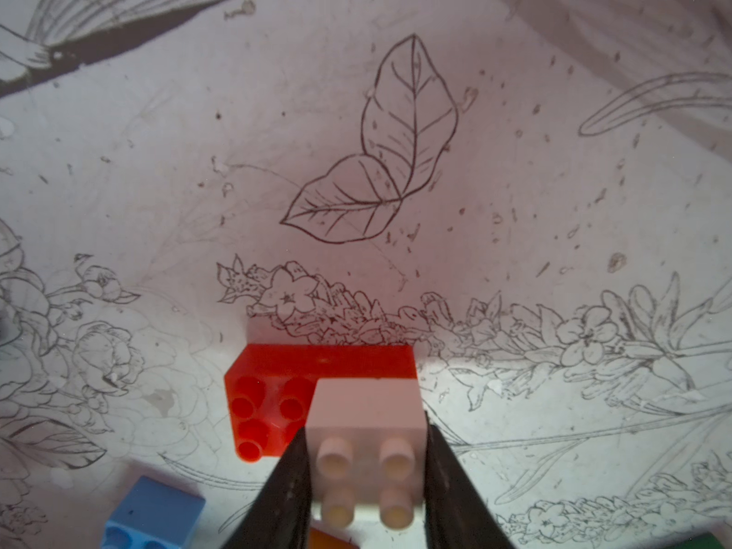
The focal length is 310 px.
1. How much distance separates the camera from the spot at x=332, y=36 (centimeters)?
8.8 cm
2. Depth to the spot at x=707, y=314, please. Answer in centimeters.
10.7 cm
3. Give the depth of the spot at x=456, y=188 relative to the camera. Answer in centimeters.
9.9 cm
4. depth of the spot at x=520, y=286
Answer in centimeters.
10.7 cm
5. How far is the spot at x=18, y=487 from me, looking through this camera (centimeters)?
14.9 cm
